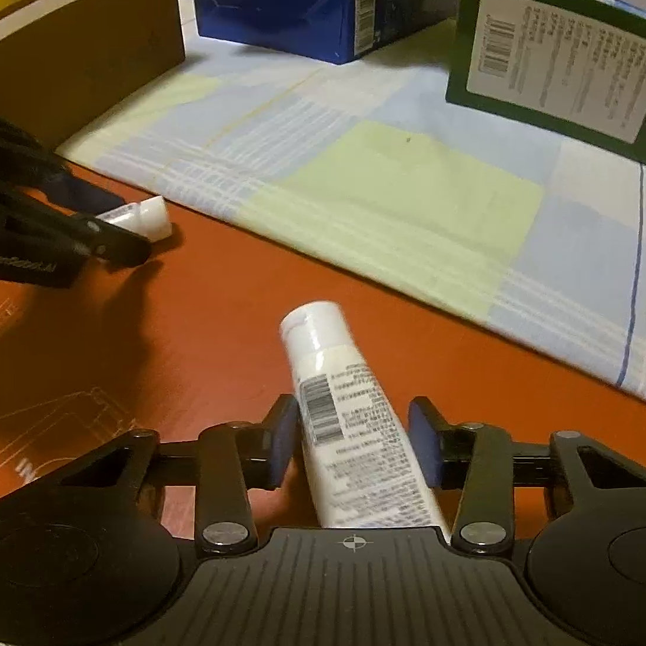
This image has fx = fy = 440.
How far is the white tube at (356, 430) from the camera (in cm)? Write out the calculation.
Real span ~ 3.0 cm
Opposite edges: (304, 453), (395, 413)
Apparent span = sqrt((395 - 304)**2 + (453 - 413)**2) = 99 px
Depth = focal length * real span / apparent span = 440 * 3.0 / 99 = 13.3 cm
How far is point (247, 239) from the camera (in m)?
0.241
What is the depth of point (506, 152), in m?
0.301
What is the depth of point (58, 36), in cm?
25.1
